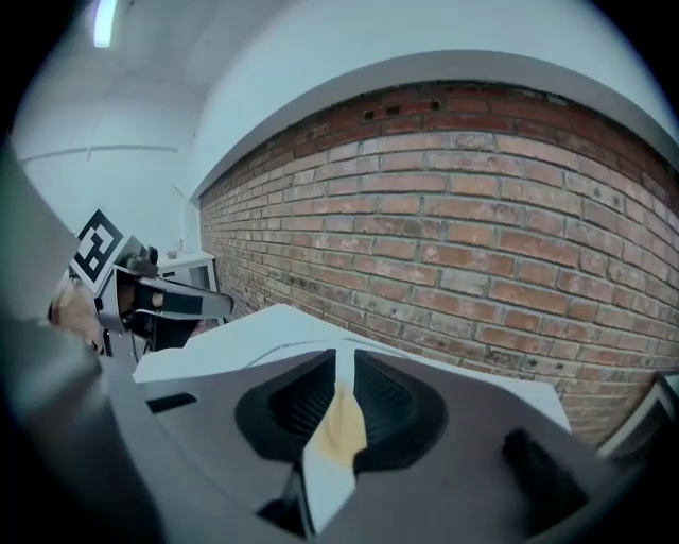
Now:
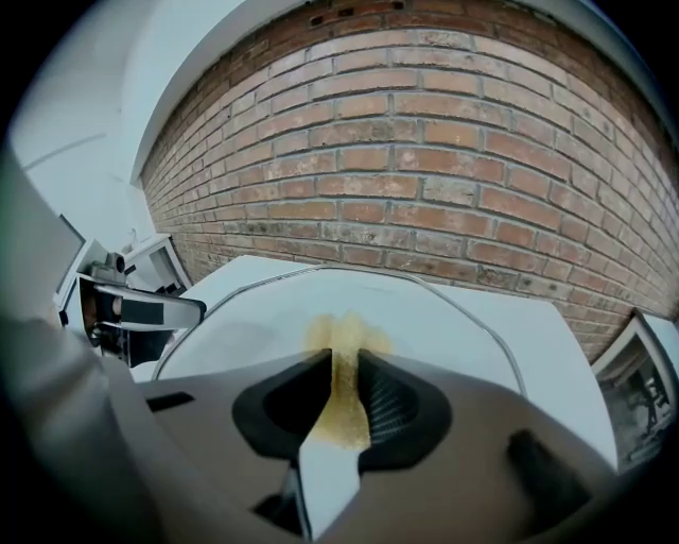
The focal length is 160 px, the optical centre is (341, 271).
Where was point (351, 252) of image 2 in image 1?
[374, 320]
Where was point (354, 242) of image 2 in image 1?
[378, 313]
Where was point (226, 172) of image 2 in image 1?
[280, 229]
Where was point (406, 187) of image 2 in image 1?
[427, 276]
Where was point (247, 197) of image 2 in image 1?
[295, 255]
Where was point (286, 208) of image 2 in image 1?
[326, 273]
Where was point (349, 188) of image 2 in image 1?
[380, 269]
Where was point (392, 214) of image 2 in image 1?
[412, 296]
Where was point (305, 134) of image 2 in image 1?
[351, 219]
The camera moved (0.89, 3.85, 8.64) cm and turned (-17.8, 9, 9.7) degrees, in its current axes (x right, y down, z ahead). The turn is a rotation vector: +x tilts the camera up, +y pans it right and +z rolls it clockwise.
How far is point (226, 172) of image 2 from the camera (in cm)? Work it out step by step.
Match in image 1: (280, 229)
Lens distortion: too large to triangulate
Depth by eye ≈ 45.5 cm
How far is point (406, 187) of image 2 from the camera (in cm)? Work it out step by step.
Match in image 1: (427, 276)
Lens distortion: too large to triangulate
Depth by eye ≈ 30.6 cm
